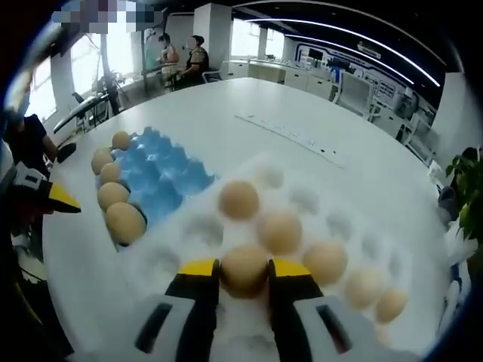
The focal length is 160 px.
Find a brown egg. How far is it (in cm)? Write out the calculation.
Position in the image: (238, 203)
Edges: (218, 200), (259, 200)
Apparent size = 259 − 218 = 41 px
Actual size ≈ 4.1 cm
Depth = focal length × actual size / apparent size = 160 × 4.1 / 41 = 16.0 cm
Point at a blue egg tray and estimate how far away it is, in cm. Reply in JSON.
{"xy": [161, 177], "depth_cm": 17.6}
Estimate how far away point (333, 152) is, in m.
0.31
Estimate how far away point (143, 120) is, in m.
0.38
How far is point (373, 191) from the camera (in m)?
0.24
